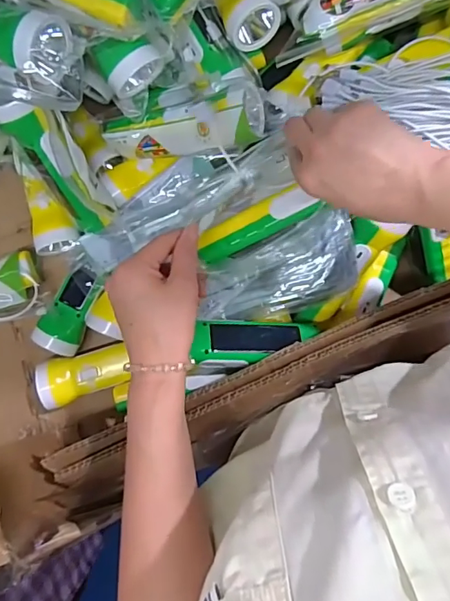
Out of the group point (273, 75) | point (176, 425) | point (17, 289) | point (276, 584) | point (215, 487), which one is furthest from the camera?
point (17, 289)

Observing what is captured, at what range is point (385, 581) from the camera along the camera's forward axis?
207 millimetres

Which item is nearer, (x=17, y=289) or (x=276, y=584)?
(x=276, y=584)

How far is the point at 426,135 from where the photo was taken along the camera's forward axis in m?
0.389

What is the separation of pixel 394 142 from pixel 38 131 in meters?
0.298

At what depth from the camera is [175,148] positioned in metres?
0.442

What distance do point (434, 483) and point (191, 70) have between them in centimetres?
35.9

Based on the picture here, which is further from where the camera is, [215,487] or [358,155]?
[215,487]

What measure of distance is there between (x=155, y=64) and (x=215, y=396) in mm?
306

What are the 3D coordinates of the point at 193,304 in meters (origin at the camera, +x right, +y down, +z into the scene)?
(-0.024, 0.001, 0.352)

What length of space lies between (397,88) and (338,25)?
78mm

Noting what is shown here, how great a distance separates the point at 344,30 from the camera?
39.3 centimetres

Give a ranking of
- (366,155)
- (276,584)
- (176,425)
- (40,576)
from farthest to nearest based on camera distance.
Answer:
(40,576) → (176,425) → (366,155) → (276,584)

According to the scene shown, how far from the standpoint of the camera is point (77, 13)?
0.322 meters

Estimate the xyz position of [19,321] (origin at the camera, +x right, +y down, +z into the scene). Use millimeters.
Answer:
(-247, 23, 562)

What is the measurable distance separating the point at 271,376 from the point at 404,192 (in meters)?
0.204

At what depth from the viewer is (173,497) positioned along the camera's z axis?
0.336m

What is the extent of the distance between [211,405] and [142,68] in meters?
0.308

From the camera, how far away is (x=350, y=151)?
30.3 cm

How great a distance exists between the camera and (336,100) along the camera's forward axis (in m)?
0.409

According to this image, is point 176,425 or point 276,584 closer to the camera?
point 276,584

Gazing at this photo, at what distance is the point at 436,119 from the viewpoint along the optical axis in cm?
38.5

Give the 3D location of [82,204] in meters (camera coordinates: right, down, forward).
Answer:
(-0.145, -0.098, 0.459)
